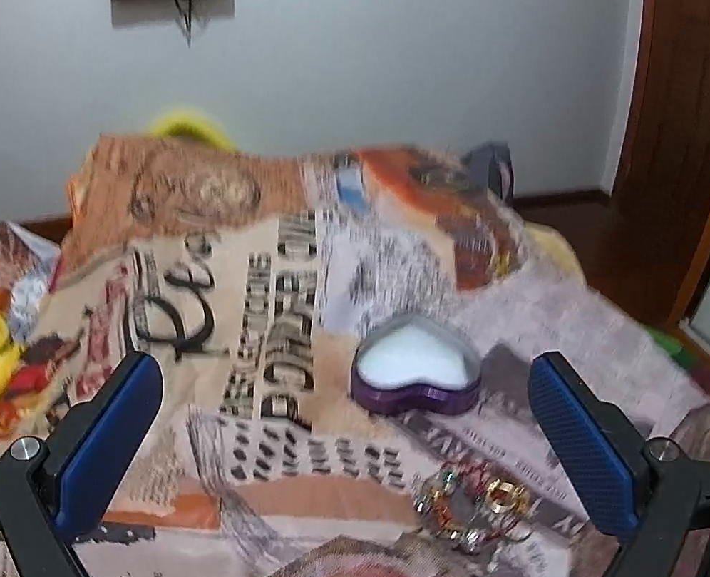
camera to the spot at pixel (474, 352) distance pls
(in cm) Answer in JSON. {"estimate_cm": 34.5}
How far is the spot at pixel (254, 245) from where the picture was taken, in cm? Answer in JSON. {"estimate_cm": 45.7}
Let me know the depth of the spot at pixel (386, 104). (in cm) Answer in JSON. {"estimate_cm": 151.6}
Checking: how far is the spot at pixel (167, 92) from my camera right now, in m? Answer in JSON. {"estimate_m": 1.254}
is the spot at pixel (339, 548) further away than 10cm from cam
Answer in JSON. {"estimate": true}
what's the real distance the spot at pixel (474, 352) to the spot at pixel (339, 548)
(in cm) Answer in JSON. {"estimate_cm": 19.5}
